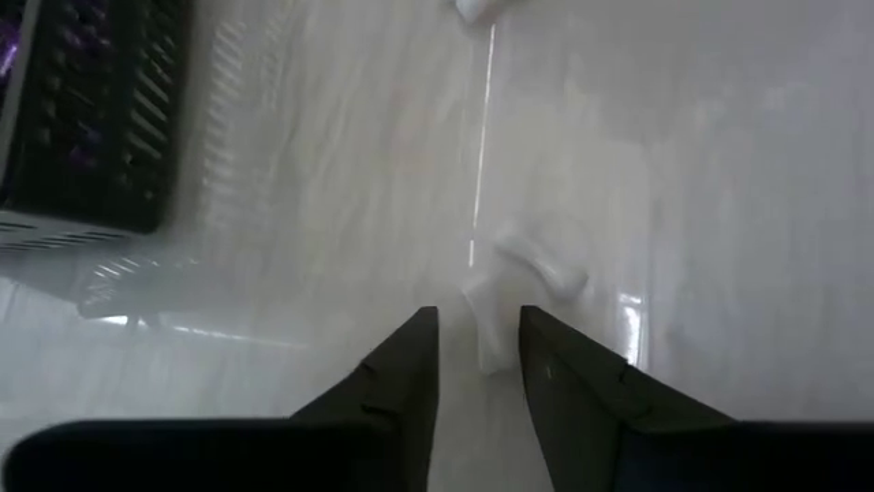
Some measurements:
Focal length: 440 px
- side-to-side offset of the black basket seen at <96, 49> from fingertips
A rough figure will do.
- left 10 centimeters
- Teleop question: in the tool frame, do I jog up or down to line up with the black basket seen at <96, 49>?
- up
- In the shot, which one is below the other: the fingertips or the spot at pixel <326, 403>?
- the spot at pixel <326, 403>
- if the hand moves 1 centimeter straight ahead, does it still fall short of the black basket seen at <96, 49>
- yep
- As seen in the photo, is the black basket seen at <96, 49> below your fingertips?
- nope
